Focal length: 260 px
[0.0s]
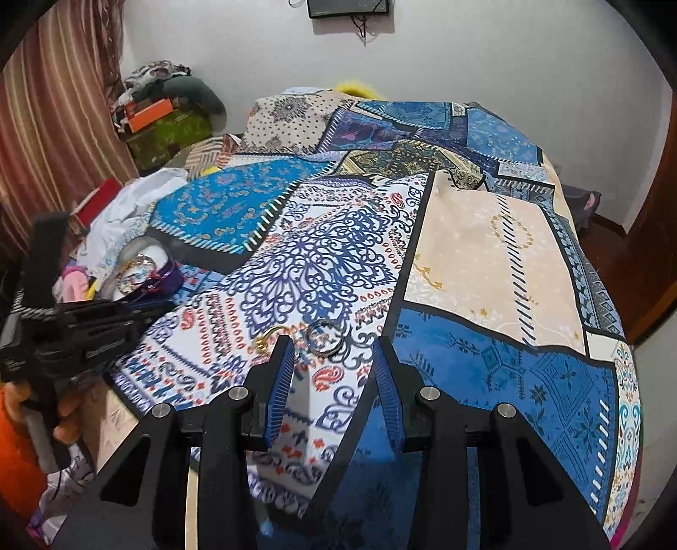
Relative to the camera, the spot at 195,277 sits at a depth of 24.9cm.
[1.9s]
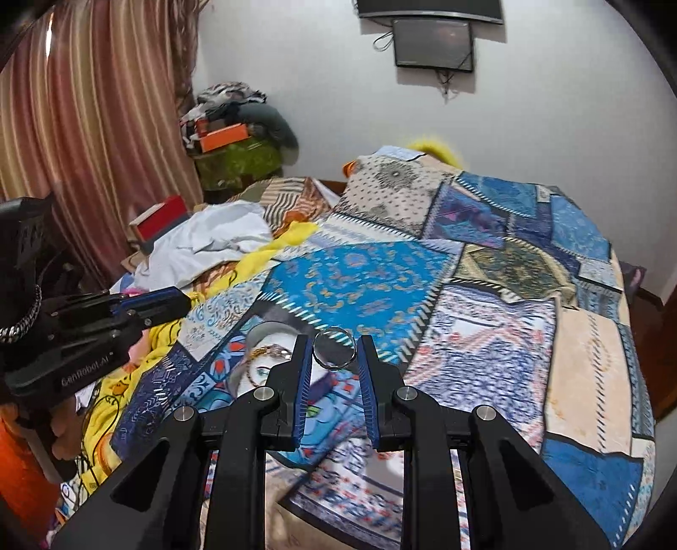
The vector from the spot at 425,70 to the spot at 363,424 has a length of 147.8cm.
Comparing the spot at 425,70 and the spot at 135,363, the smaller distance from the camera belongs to the spot at 135,363.
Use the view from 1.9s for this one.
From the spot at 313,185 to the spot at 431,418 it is 104.4cm.
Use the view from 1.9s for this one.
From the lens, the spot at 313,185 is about 101.5cm away.
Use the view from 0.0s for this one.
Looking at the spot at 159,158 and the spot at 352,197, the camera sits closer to the spot at 352,197.
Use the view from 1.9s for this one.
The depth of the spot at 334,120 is 138.1cm.
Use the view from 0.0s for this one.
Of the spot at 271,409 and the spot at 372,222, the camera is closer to the spot at 271,409.
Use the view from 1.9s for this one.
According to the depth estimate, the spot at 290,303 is 32.7cm from the camera.
